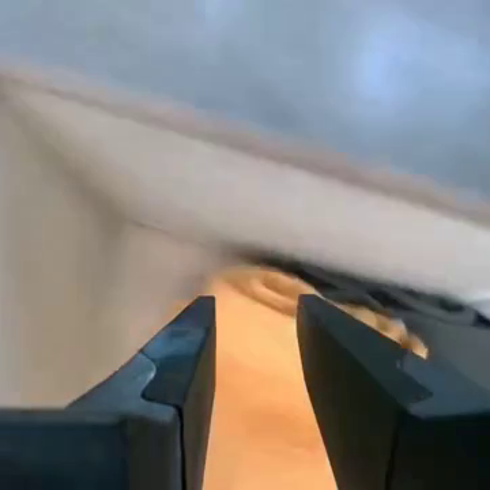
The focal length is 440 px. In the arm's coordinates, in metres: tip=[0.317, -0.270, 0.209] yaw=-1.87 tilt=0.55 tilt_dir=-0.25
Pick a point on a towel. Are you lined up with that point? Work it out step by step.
Towel: pixel (259, 381)
Where the gripper would land: (243, 327)
Gap right in the image ≈ 0.008 m
Gap up in the image ≈ -0.030 m
Image right, in the arm's axes = (cos(yaw), sin(yaw)) = (cos(-1.87), sin(-1.87)) = (-0.295, -0.956)
Image up, in the arm's axes = (-sin(yaw), cos(yaw)) = (0.956, -0.295)
Move = gap right · image right + gap up · image up = 0.008 · (-0.295, -0.956) + (-0.030) · (0.956, -0.295) = (-0.031, 0.001) m
Goal = tip + move = (0.317, -0.270) + (-0.031, 0.001) = (0.286, -0.269) m
Length of the move = √((-0.031)² + 0.001²) = 0.031 m
Lined up (within 0.02 m)? 0.031 ≥ 0.02, so no
